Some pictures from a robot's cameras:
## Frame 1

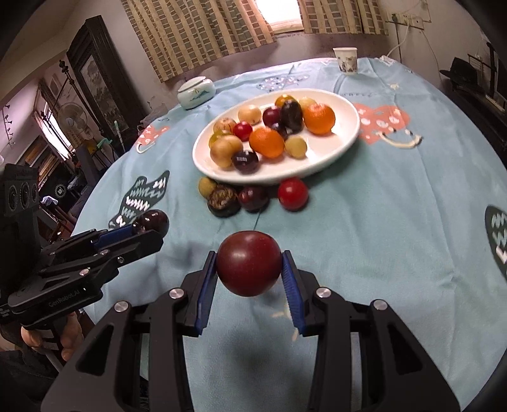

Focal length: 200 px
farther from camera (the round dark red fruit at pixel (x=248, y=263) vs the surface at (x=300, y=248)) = surface at (x=300, y=248)
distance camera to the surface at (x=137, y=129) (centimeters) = 143.0
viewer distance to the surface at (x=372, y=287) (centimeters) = 12.3
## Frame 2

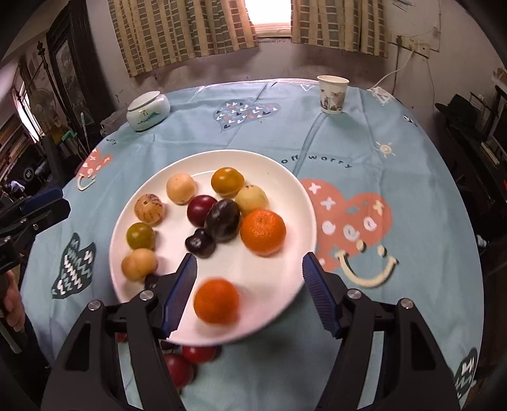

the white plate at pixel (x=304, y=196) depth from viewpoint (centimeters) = 20.9
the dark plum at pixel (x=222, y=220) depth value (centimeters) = 19.1
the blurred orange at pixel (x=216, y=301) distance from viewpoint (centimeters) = 14.4
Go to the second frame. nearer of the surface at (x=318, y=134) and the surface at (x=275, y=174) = surface at (x=275, y=174)
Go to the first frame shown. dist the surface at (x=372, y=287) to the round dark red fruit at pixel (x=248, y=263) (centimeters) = 10.5
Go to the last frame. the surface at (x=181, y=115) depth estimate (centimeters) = 48.0
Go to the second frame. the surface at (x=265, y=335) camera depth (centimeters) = 15.9
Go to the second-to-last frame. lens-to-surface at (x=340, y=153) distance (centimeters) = 18.4
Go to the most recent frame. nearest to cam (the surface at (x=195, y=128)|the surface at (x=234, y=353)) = surface at (x=234, y=353)
